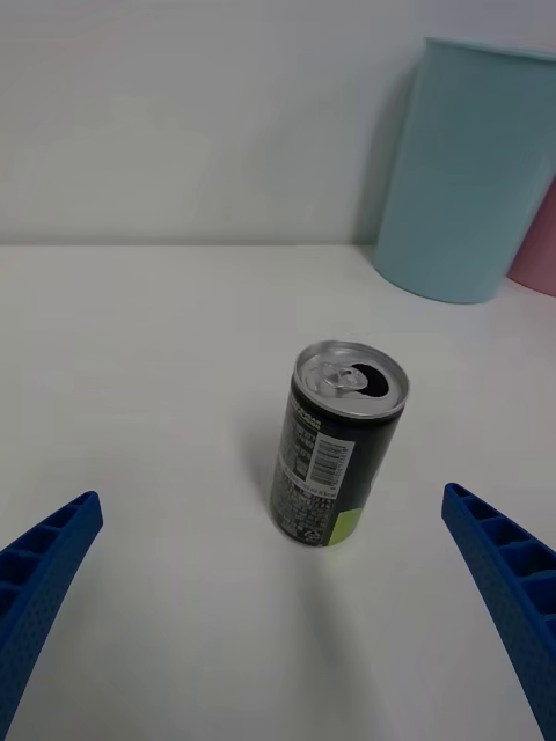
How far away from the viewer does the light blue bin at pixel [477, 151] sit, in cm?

That's 39.5 cm.

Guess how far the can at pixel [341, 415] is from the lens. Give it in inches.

Depth: 7.4 in.

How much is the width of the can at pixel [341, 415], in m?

About 0.048 m across.

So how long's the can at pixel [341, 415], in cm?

11.0 cm or so.

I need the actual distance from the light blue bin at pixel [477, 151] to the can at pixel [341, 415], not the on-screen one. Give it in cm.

Best guess: 33.2 cm.

